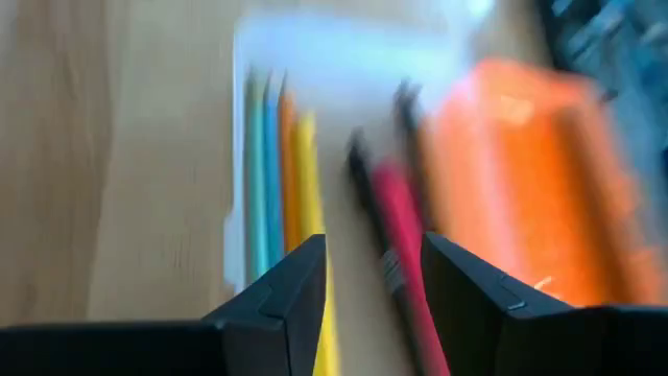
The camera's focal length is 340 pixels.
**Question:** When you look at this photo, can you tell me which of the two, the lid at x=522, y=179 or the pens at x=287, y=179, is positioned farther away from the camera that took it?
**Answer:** lid

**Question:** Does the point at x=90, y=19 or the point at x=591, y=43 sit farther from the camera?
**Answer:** point at x=591, y=43

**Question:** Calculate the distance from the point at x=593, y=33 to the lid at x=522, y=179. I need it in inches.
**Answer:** 7.5

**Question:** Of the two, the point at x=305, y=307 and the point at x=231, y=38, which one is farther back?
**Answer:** point at x=231, y=38

